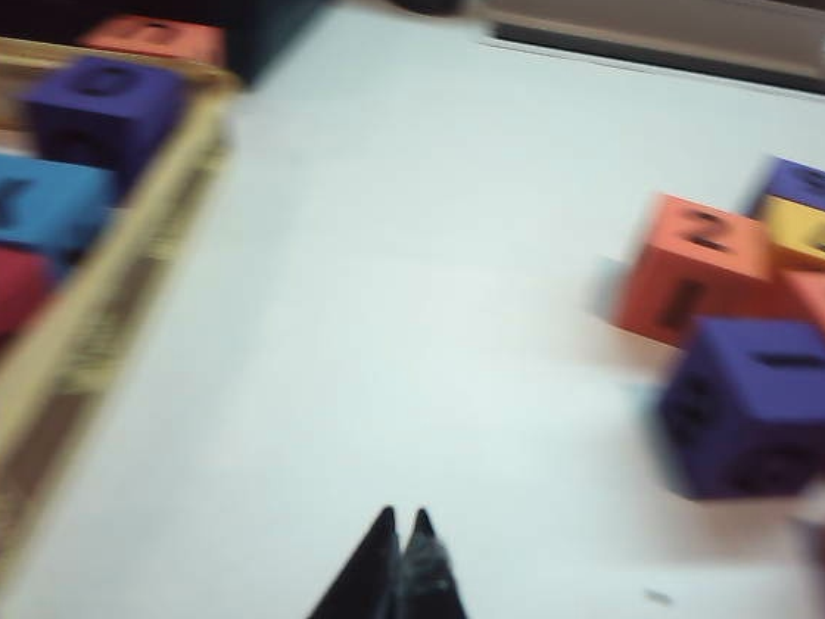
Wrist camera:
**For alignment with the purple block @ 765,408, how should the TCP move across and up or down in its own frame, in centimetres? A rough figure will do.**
It's 11cm right and 7cm down in the gripper's frame.

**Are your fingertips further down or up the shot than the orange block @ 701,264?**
In the shot, the fingertips appear further down.

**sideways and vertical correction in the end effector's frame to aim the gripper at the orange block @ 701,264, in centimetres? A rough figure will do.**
The in-plane displacement from the gripper axis to the orange block @ 701,264 amounts to 11cm right and 6cm down.

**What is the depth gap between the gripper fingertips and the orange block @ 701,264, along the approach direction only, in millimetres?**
191mm forward.

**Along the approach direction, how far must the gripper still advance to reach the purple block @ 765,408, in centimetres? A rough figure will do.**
That'd be 11cm.

